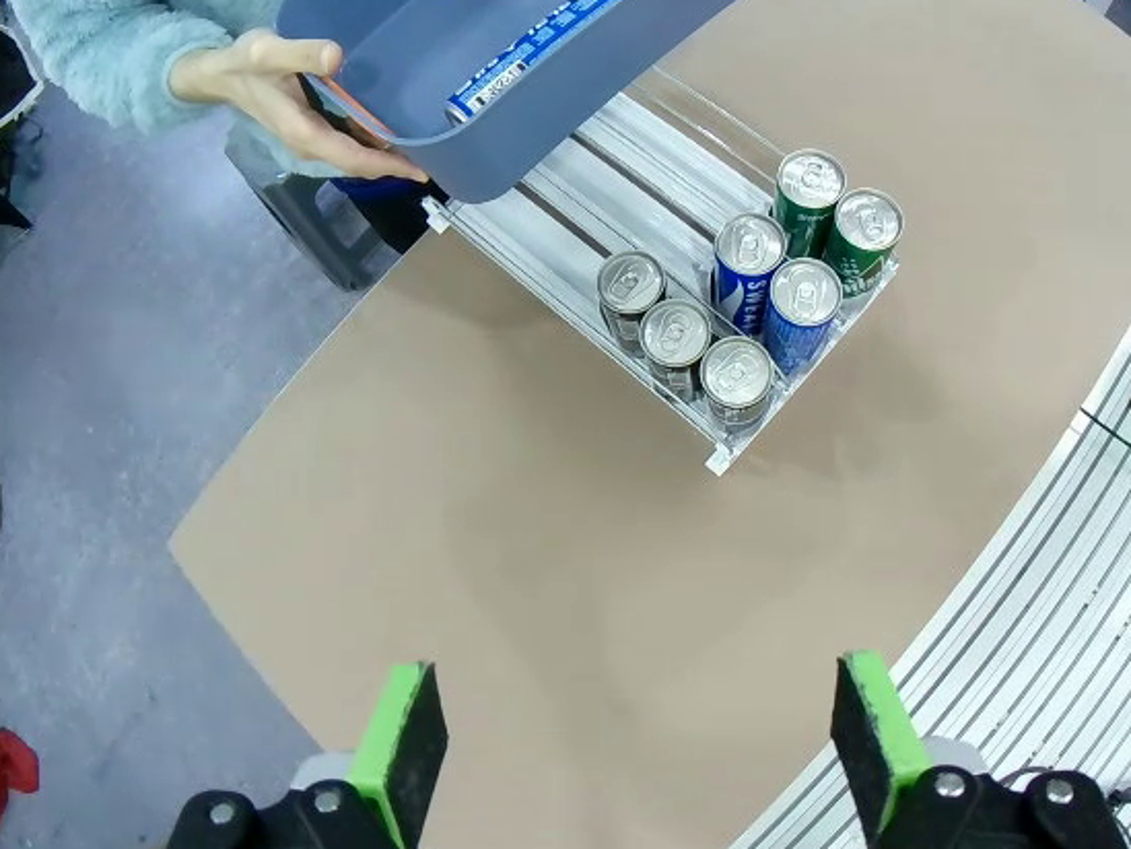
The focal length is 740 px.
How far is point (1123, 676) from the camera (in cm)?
67.8
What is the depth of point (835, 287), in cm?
50.5
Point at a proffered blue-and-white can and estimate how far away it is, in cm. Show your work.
Location: (752, 240)
Opposite edges: (717, 264), (769, 279)
Size in pixels = √((769 − 717)² + (279 − 264)²) = 54 px
Actual size ≈ 3.8 cm
Depth = focal length × actual size / size in pixels = 740 × 3.8 / 54 = 52.1 cm
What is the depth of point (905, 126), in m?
0.674
